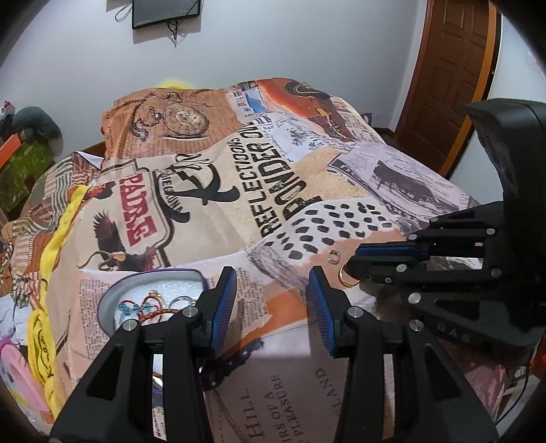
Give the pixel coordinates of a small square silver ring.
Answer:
[333, 256]

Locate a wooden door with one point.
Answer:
(454,68)

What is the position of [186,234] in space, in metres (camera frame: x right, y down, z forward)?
(-0.093, 0.016, 0.212)

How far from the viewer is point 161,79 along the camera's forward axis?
0.95 m

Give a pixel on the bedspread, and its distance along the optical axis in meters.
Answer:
(238, 204), 0.240 meters

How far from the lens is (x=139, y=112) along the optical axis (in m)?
0.40

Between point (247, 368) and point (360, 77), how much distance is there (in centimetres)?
198.0

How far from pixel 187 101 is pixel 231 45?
2.767 feet

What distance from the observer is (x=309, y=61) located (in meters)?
1.18

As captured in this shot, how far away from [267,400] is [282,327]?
1.96 inches

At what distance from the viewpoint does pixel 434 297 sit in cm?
7.3

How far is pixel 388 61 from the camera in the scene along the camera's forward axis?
128.2 centimetres

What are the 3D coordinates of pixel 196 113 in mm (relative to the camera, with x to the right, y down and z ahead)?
(-219, -303, 514)

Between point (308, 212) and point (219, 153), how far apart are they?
0.599 feet

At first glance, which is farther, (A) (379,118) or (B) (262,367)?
(A) (379,118)

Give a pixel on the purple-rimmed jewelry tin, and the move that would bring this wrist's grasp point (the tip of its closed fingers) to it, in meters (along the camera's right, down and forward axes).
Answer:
(113, 296), offset (-0.136, 0.030, -0.001)

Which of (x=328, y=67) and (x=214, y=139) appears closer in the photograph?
(x=214, y=139)

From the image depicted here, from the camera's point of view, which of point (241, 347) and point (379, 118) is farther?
point (379, 118)

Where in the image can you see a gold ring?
[345, 275]

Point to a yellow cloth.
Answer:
[41,327]

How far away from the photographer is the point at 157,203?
229mm

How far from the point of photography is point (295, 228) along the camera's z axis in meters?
0.18

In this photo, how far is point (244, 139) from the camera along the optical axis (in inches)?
13.18
